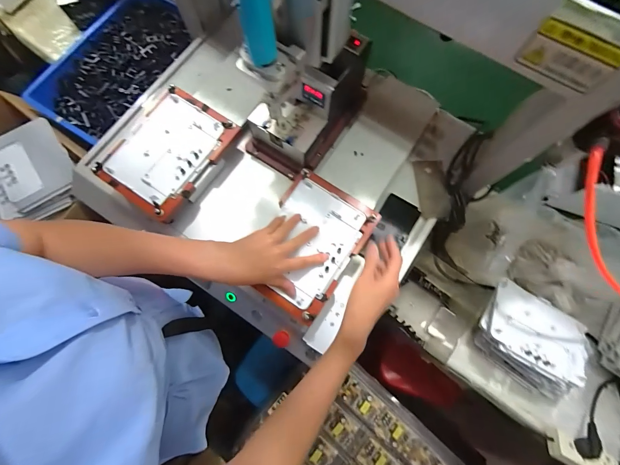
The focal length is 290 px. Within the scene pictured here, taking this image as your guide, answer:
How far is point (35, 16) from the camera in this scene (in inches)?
33.18

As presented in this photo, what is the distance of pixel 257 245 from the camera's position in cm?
40.8

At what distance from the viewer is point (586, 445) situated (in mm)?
547

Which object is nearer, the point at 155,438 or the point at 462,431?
the point at 155,438

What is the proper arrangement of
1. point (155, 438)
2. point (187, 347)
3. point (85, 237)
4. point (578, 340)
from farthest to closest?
point (578, 340), point (187, 347), point (85, 237), point (155, 438)

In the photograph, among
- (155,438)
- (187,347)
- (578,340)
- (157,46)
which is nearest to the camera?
(155,438)

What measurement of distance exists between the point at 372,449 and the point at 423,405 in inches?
17.00

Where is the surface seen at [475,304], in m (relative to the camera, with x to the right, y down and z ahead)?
(0.364, 0.159, 0.632)

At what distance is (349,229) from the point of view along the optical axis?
481mm

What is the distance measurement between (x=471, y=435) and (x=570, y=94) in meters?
1.061

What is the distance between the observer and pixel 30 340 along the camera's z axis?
209 millimetres

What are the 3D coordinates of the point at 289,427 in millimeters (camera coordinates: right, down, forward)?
(-27, 249, 367)

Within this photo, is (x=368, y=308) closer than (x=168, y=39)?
Yes

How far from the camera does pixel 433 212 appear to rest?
55.0 cm

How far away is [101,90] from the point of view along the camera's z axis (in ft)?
2.324

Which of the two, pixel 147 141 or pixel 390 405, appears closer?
pixel 147 141

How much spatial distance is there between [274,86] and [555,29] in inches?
11.32

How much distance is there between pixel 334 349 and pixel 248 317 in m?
0.197

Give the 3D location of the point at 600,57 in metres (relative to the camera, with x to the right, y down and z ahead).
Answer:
(0.265, -0.160, 0.262)

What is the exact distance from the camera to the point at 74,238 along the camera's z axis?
34.6 centimetres

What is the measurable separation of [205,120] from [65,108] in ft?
1.493

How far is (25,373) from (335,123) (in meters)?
0.518

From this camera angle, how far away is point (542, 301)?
0.570 m
